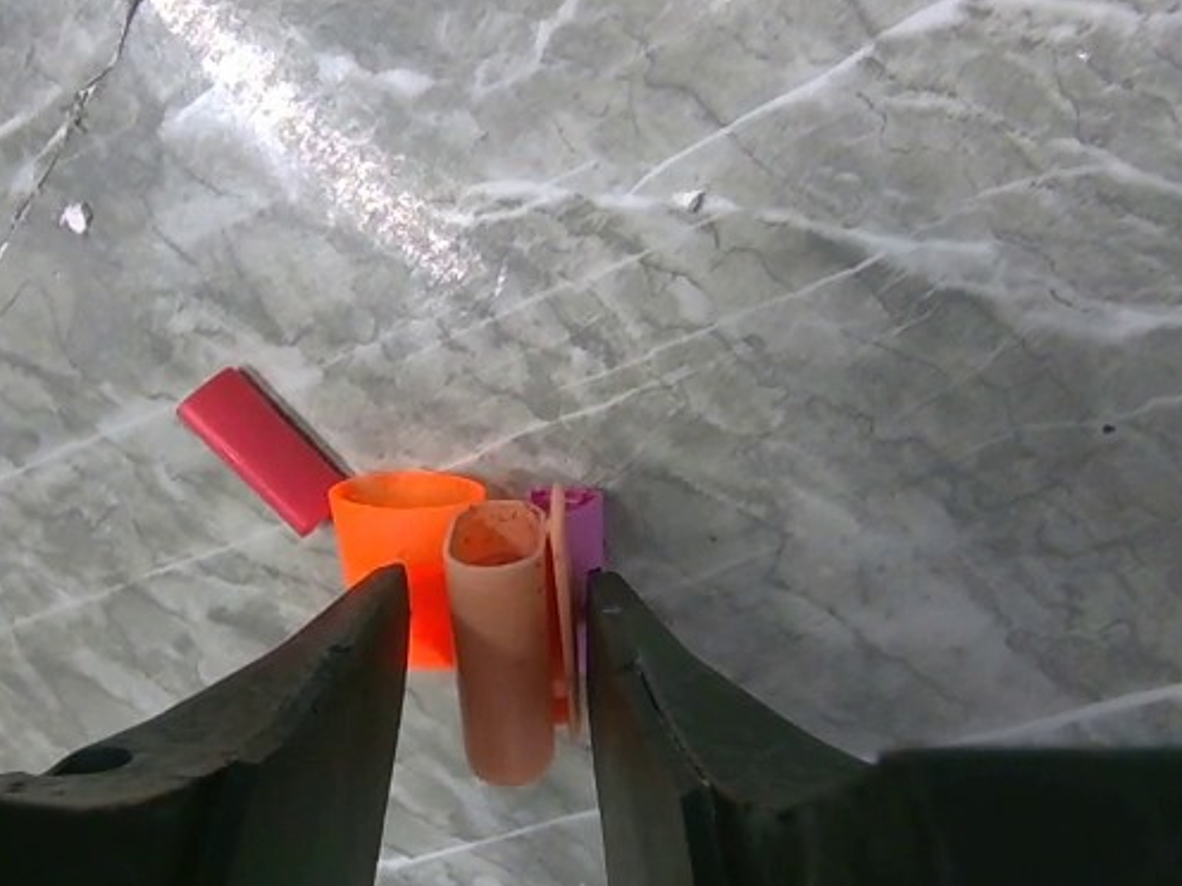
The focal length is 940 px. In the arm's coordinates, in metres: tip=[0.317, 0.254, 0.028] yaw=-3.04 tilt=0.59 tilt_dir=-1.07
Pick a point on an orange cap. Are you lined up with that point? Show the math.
Orange cap: at (394, 518)
Spot straight below the gripper: (491, 592)
Offset right in the picture ≈ -0.015 m
Offset up in the picture ≈ 0.012 m
Picture right, in the arm's axes = (cos(yaw), sin(yaw)) = (cos(-3.04), sin(-3.04)) = (-0.995, -0.101)
Picture up, in the arm's axes = (-sin(yaw), cos(yaw)) = (0.101, -0.995)
Move = offset right × picture right + offset up × picture up = -0.015 × (-0.995, -0.101) + 0.012 × (0.101, -0.995) = (0.016, -0.010) m
New position = tip + move = (0.317, 0.254) + (0.016, -0.010) = (0.333, 0.244) m
Length of the move = √(0.016² + (-0.010)²) = 0.019 m
Lined up (within 0.02 m)? 0.019 < 0.02, so yes
